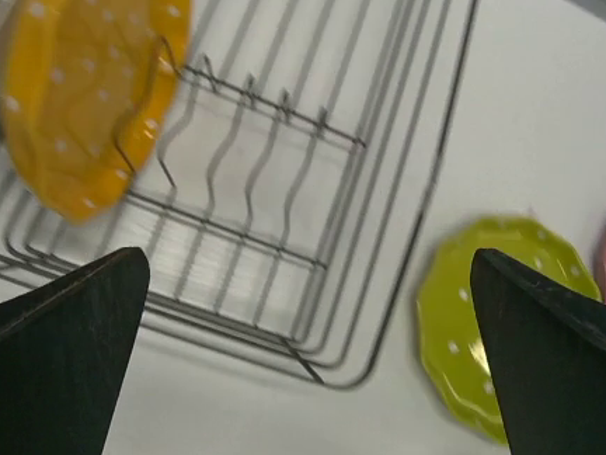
Of the orange plate at (97,52) and the yellow-green plate at (449,318), the shallower in depth is the orange plate.
The z-distance from the camera to the spot at pixel (42,100) is 10.3 inches.
The range from the camera to the spot at pixel (264,108) is 18.0 inches.
From the lens, the spot at pixel (107,146) is about 14.5 inches away.
The camera's distance to the spot at pixel (39,424) comes out to 3.9 inches.
The z-distance from the camera to the spot at pixel (306,181) is 18.1 inches.
